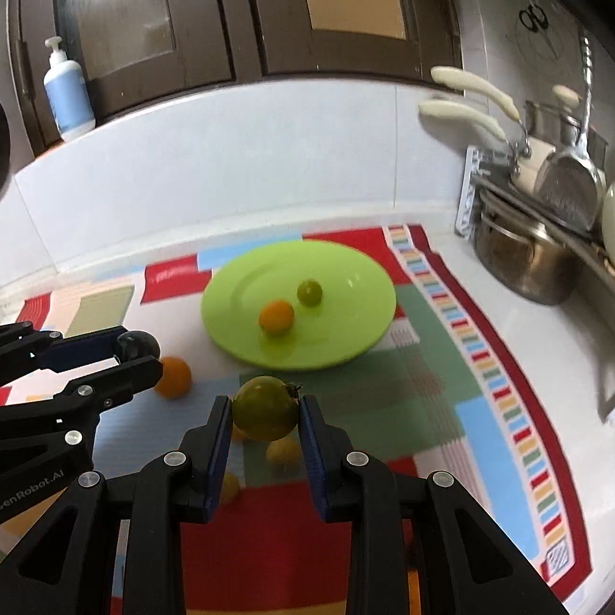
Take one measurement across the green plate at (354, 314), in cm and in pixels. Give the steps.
Real span ~ 21.2 cm
Edges: (201, 305), (395, 305)
Span in the image = 395 - 201 = 194 px
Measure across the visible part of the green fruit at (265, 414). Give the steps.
Real span ~ 2.7 cm
Edges: (265, 375), (265, 441)
Span in the image = 441 - 375 = 66 px
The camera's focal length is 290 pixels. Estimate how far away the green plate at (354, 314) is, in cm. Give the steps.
Depth = focal length * real span / span in the image = 290 * 21.2 / 194 = 31.7 cm
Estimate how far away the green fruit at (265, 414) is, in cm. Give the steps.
Depth = focal length * real span / span in the image = 290 * 2.7 / 66 = 11.9 cm
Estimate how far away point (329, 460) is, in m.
0.076
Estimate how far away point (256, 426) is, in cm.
11.1
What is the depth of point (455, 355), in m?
0.248
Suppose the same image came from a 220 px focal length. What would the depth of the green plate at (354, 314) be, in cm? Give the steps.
Depth = focal length * real span / span in the image = 220 * 21.2 / 194 = 24.0 cm
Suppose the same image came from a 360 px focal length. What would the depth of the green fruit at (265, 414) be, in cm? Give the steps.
Depth = focal length * real span / span in the image = 360 * 2.7 / 66 = 14.7 cm
